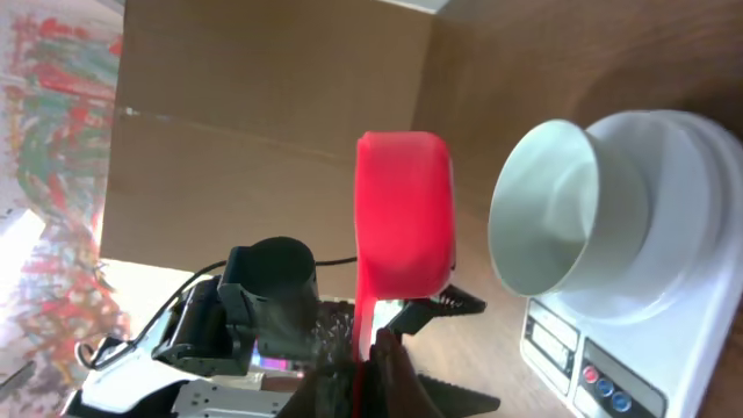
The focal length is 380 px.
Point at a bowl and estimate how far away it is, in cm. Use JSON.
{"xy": [569, 207], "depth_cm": 28.7}
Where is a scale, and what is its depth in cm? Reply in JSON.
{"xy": [622, 340], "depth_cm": 24.1}
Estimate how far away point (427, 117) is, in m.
0.880
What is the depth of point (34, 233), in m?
2.165
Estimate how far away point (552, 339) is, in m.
0.311
